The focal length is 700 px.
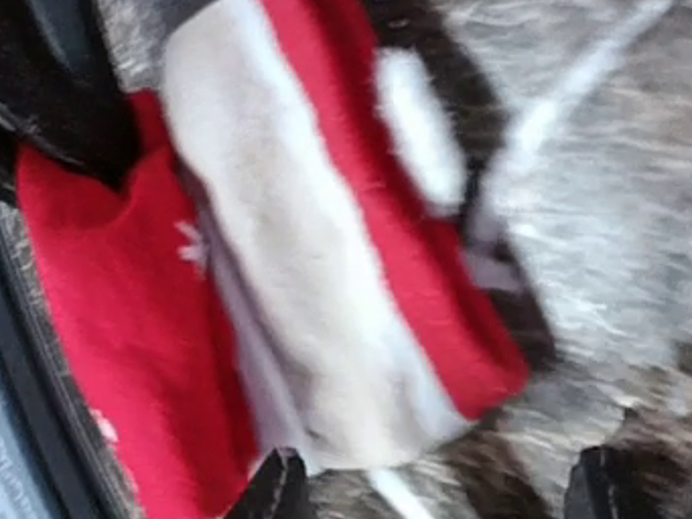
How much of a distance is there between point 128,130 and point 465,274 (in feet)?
0.212

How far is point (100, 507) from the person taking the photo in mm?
193

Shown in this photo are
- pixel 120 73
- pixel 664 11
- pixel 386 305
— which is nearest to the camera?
pixel 664 11

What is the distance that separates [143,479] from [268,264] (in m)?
0.042

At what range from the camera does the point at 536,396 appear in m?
0.094

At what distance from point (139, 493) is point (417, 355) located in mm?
55

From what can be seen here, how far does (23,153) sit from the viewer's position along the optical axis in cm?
10.9

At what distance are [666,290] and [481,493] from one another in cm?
4.4

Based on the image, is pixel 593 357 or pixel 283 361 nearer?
pixel 593 357

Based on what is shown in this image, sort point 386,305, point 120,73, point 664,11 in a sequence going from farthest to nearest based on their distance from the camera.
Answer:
point 120,73 → point 386,305 → point 664,11

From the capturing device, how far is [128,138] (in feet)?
0.386

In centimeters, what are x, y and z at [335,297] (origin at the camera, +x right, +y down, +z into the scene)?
(-0.2, 0.6, 10.3)

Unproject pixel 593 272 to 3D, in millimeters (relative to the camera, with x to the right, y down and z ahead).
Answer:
(32, 2, 86)

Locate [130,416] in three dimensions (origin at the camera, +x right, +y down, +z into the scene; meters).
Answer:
(-0.035, 0.025, 0.108)

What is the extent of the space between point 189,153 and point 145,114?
15 mm

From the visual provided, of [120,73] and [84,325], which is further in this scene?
[120,73]

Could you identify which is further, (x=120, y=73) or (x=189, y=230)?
(x=120, y=73)

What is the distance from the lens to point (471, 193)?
97 millimetres

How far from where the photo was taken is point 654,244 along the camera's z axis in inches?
3.16

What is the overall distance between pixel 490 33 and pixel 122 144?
0.065 m

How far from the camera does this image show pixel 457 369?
94 mm

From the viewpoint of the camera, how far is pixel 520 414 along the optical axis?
0.315 feet

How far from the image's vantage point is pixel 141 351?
4.25 inches
